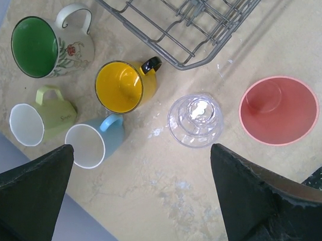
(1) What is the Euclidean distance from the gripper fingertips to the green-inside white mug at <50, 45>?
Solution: 406 mm
